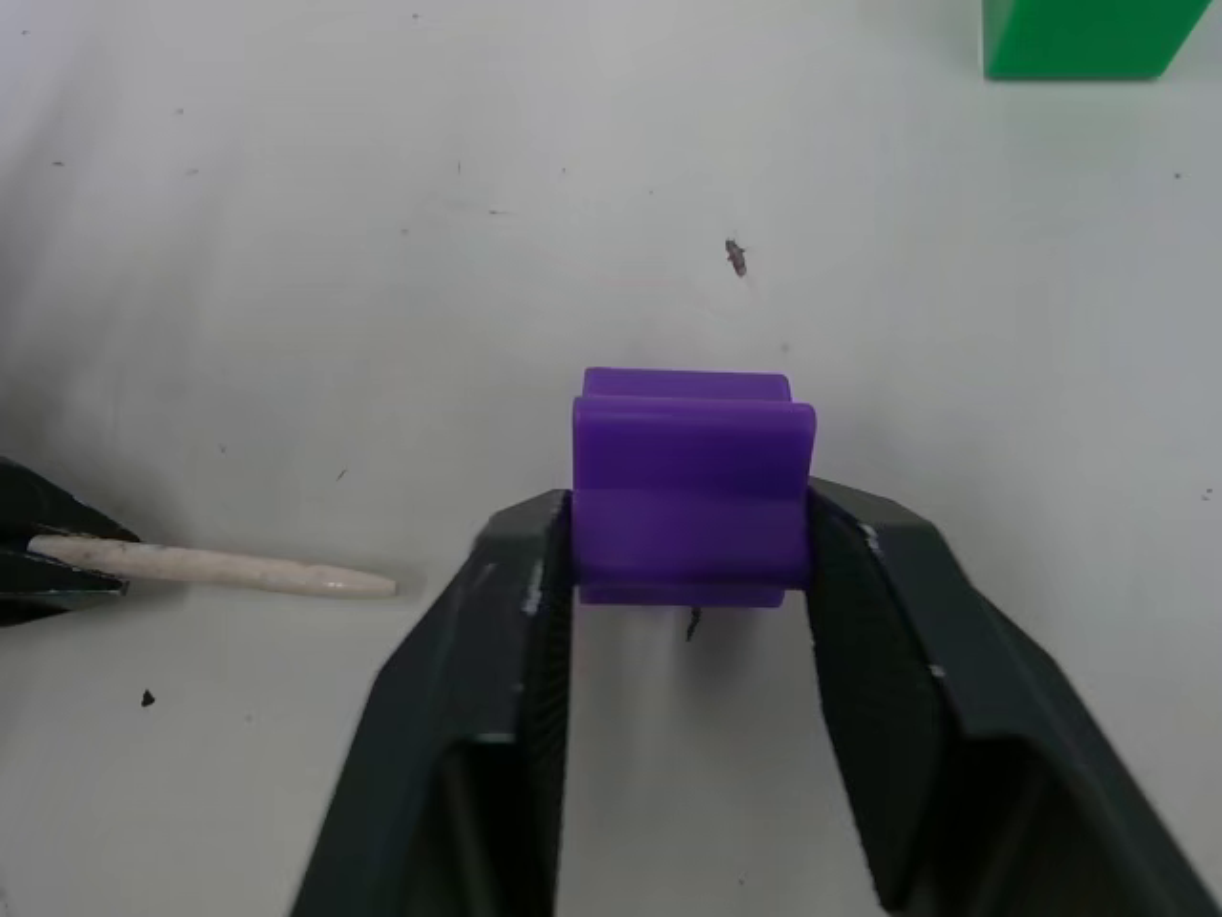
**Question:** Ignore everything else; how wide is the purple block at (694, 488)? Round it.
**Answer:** The purple block at (694, 488) measures 3 centimeters across.

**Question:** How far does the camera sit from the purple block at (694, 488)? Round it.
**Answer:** Relative to the camera, the purple block at (694, 488) sits at a depth of 9 centimeters.

